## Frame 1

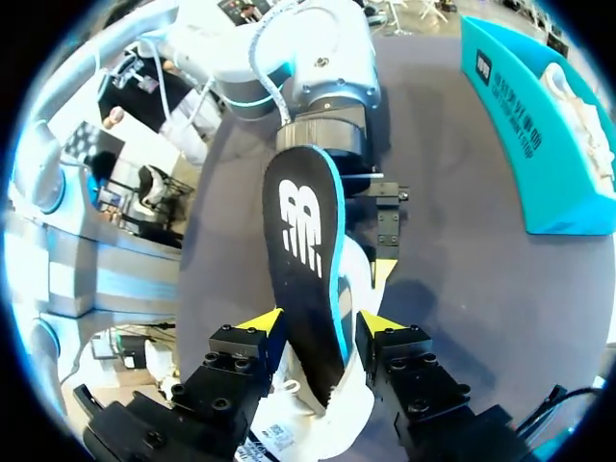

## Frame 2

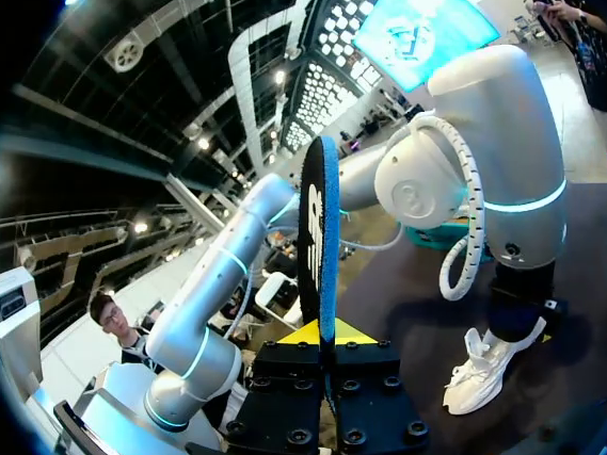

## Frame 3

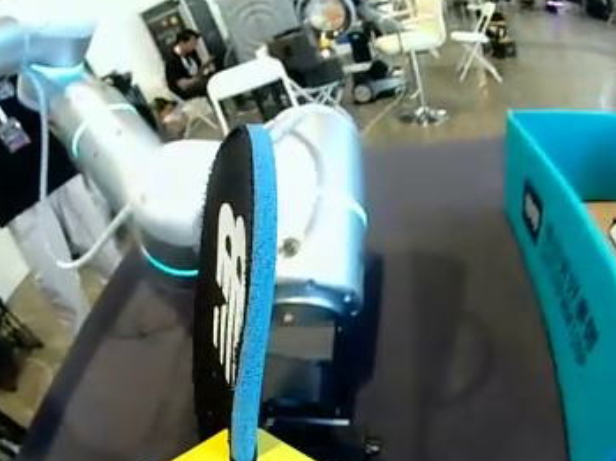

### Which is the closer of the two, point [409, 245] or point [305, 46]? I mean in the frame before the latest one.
Point [409, 245] is closer.

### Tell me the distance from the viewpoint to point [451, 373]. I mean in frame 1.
It's roughly 160 millimeters from the lens.

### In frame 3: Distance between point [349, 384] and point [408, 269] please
approx 164 millimeters

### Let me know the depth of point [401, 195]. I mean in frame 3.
562 millimeters, roughly.

